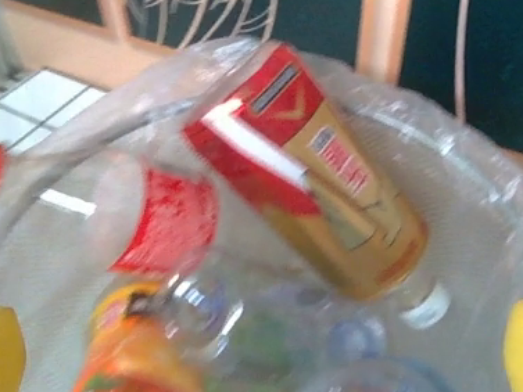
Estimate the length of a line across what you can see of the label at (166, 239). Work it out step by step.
Physical size ~ 5.2 cm
Edge pixels: (155, 274), (188, 178)
Size in the image = sqrt((188 - 155)**2 + (274 - 178)**2) = 102 px
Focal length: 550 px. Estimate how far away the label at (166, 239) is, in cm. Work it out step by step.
Depth = focal length * physical size / size in the image = 550 * 5.2 / 102 = 28.0 cm
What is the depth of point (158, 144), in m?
0.326
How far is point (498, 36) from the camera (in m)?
0.465
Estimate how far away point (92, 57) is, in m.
0.784
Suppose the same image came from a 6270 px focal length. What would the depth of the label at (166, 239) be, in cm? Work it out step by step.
Depth = focal length * physical size / size in the image = 6270 * 5.2 / 102 = 319.6 cm
